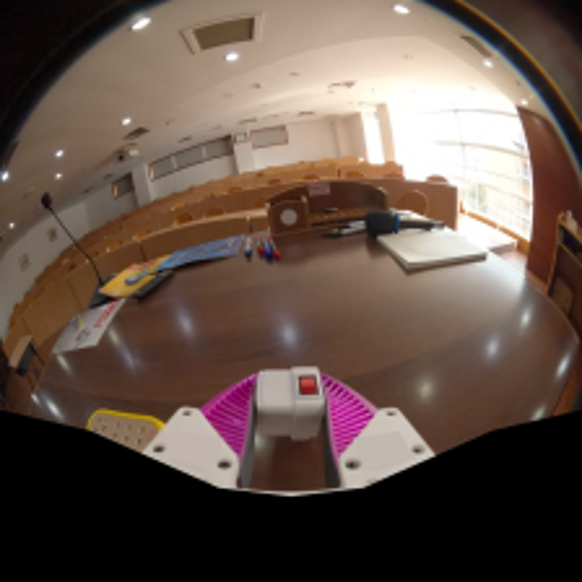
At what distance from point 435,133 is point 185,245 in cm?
553.9

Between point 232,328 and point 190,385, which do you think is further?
point 232,328

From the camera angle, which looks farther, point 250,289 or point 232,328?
point 250,289

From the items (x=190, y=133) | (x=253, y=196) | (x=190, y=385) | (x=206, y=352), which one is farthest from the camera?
(x=190, y=133)

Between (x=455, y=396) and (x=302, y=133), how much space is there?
25.215 feet

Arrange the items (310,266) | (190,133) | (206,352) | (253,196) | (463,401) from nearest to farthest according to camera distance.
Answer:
(463,401)
(206,352)
(310,266)
(253,196)
(190,133)

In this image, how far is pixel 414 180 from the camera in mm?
2081

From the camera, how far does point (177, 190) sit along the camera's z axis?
637.9 centimetres

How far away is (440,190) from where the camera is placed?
1.909 meters

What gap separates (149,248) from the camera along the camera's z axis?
2496 millimetres

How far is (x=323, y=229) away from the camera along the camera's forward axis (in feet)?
2.227

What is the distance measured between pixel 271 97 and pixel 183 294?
13.944 ft

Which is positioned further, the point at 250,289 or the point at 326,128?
the point at 326,128

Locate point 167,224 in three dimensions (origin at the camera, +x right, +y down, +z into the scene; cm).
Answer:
(-227.5, -120.1, 361.7)

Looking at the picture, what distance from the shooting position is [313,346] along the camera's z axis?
281 millimetres

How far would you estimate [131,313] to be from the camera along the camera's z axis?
0.445 metres

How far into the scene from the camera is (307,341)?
292 millimetres

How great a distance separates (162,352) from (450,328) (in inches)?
17.03

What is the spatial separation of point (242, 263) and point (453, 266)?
49.5 centimetres

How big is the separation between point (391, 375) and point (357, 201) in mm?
710

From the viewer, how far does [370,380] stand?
0.221 m

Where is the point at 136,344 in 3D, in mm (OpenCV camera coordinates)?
(-285, 100, 338)

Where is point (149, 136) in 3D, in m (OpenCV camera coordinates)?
(-2.716, -2.939, 2.881)
